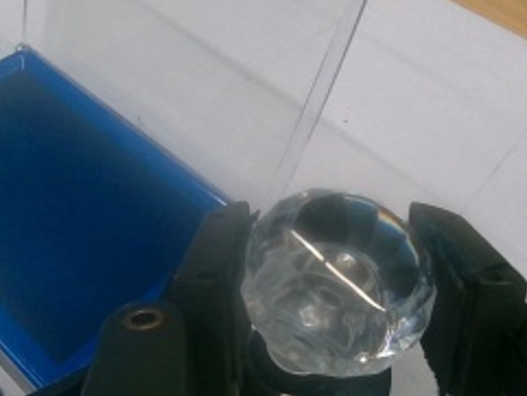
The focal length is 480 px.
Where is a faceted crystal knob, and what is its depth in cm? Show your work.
Pixel: (337, 281)
Opposite edges: (246, 277), (434, 291)
Size in pixels = √((434 - 246)² + (291 - 277)²) = 189 px
Real size ≈ 3.4 cm
Distance = focal length × real size / size in pixels = 480 × 3.4 / 189 = 8.6 cm
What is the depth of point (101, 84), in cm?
22.0
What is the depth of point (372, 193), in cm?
20.2
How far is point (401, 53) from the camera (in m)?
0.263
